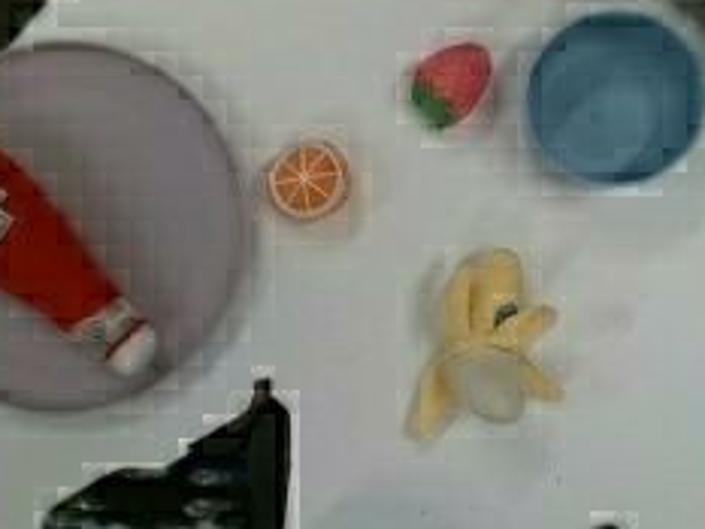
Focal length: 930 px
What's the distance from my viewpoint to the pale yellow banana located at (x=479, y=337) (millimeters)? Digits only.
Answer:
599
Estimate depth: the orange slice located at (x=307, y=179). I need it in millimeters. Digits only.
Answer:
592
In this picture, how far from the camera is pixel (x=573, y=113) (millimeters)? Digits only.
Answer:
601
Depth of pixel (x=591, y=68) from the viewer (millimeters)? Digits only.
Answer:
599
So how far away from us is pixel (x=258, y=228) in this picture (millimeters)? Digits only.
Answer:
614
